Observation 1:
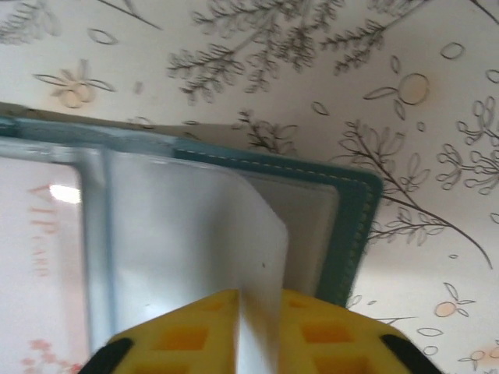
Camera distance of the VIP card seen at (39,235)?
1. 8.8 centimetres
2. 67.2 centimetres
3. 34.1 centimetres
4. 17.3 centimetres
1
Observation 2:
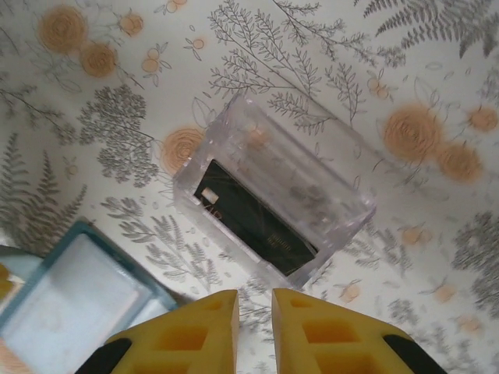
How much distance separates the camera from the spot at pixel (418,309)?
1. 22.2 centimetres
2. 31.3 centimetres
1
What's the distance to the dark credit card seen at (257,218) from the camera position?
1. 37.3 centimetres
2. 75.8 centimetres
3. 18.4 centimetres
3
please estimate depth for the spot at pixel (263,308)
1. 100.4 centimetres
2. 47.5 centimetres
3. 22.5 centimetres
3
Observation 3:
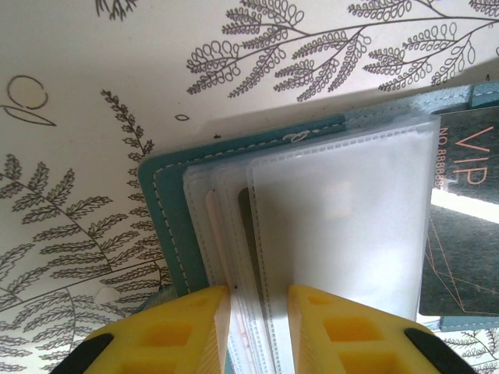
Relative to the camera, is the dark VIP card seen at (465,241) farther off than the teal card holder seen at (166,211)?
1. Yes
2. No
1
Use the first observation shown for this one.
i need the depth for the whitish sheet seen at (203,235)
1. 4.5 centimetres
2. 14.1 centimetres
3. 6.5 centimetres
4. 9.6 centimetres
4
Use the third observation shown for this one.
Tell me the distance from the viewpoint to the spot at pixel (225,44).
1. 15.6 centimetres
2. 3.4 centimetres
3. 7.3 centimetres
3
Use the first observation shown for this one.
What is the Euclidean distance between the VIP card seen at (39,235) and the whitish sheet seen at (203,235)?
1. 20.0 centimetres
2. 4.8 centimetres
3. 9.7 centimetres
2
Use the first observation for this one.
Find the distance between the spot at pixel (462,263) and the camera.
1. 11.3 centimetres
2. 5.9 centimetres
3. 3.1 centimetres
1
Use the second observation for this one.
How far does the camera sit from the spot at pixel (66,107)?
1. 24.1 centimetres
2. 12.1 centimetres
1
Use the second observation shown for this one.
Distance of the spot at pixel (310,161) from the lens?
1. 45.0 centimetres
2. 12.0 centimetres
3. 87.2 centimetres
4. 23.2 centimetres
4
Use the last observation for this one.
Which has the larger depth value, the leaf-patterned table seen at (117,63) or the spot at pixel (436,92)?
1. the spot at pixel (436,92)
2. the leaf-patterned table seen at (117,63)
1
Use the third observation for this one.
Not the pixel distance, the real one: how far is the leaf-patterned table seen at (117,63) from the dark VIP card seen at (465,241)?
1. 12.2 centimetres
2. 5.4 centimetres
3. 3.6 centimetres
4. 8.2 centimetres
1
